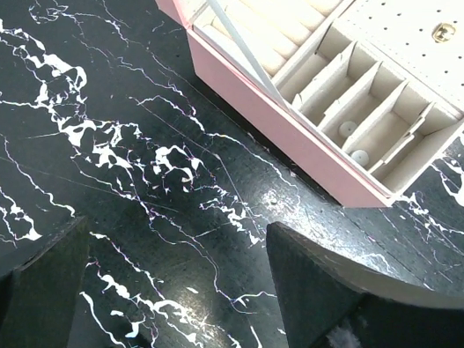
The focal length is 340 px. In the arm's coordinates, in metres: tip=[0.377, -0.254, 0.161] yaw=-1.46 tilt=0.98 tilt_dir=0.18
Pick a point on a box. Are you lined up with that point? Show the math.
Box: at (341, 168)
Where the gripper would land if it went straight down: (200, 226)
Error right in the image ≈ 0.093 m
Error up in the image ≈ 0.038 m
Image right, in the arm's axes = (cos(yaw), sin(yaw)) = (cos(-1.46), sin(-1.46)) = (0.111, -0.994)
Image up, in the arm's axes = (-sin(yaw), cos(yaw)) = (0.994, 0.111)
Move = error right × image right + error up × image up = 0.093 × (0.111, -0.994) + 0.038 × (0.994, 0.111) = (0.048, -0.088) m
Target = tip + move = (0.377, -0.254) + (0.048, -0.088) = (0.425, -0.342) m
Distance to move = √(0.048² + (-0.088)²) = 0.100 m
Lined up (within 0.02 m)? 0.100 ≥ 0.02, so no
